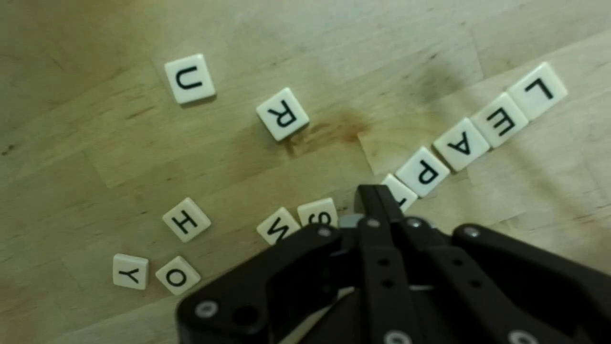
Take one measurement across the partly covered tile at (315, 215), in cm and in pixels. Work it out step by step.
Actual span: about 1.9 cm
Edges: (299, 220), (336, 210)
Span in the image = sqrt((336 - 299)^2 + (220 - 210)^2) = 38 px
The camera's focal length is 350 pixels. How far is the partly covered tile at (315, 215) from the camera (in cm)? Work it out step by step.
Depth = focal length * actual span / span in the image = 350 * 1.9 / 38 = 17.5 cm
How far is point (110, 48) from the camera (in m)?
0.161
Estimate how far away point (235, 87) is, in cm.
16.3
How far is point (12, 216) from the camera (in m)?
0.194
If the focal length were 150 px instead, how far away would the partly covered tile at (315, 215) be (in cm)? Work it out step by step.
Depth = focal length * actual span / span in the image = 150 * 1.9 / 38 = 7.5 cm
